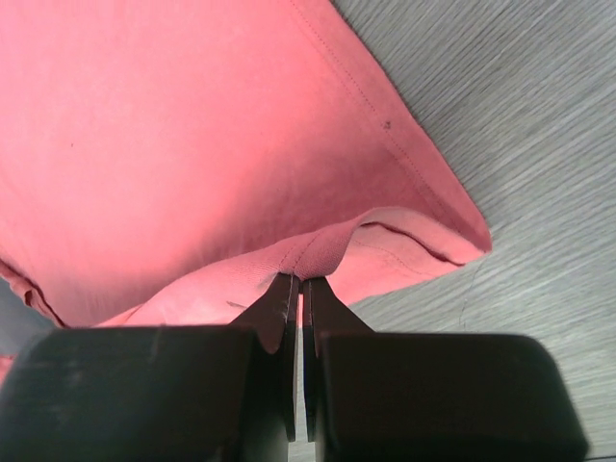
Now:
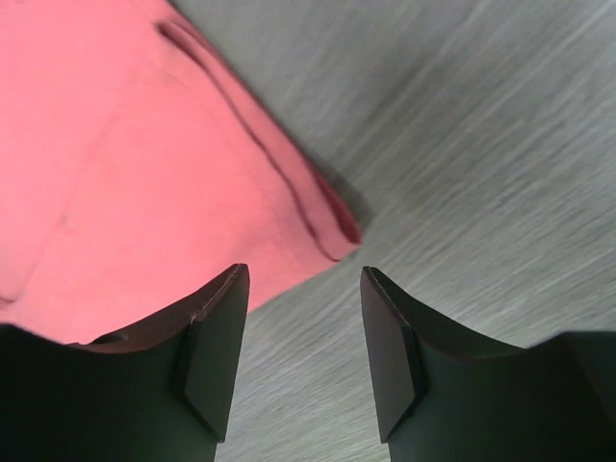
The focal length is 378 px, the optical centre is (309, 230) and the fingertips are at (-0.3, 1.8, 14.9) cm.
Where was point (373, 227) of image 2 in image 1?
[510, 230]
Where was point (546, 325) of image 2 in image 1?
out of view
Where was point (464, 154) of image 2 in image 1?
out of view
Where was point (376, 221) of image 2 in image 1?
[514, 226]
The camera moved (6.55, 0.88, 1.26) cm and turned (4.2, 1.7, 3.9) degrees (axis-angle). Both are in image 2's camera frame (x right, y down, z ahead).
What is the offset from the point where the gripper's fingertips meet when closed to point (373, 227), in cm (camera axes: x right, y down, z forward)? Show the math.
Same point in image 1: (510, 230)
Lens distortion: small
Without the rotation = (510, 230) rotated by (-4.2, -1.7, -3.9) degrees = (497, 244)
Parallax in x = 497 - 373 = 124 px
Pixels from centre = 497 - 309 = 188 px
Depth = (focal length * move right - pixels from centre * move ahead) / parallax = (378 * 6.55 - 188 * 1.26) / 124 = (2475.9 - 236.88) / 124 = 2239.02 / 124 = 18.1 cm
Right of the camera = (x - centre x) * depth / focal length = (373 - 309) * 18.1 / 378 = 3.1 cm
Down from the camera = (y - centre y) * depth / focal length = (227 - 230) * 18.1 / 378 = -0.1 cm
From the fingertips = (right, down, depth) - fingertips = (3.1, -0.1, 18.1) - (-0.3, 1.8, 14.9) = (3.4, -1.9, 3.2) cm
Is that point where the fingertips would close? no
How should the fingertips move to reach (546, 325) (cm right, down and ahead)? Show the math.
Same point in image 1: out of view, so can't triangulate
Depth by eye ~ 16.2 cm
Right of the camera = (x - centre x) * depth / focal length = (546 - 309) * 16.2 / 378 = 10.2 cm
Down from the camera = (y - centre y) * depth / focal length = (325 - 230) * 16.2 / 378 = 4.1 cm
From the fingertips = (right, down, depth) - fingertips = (10.2, 4.1, 16.2) - (-0.3, 1.8, 14.9) = (10.5, 2.3, 1.3) cm
Is that point where the fingertips would close? no
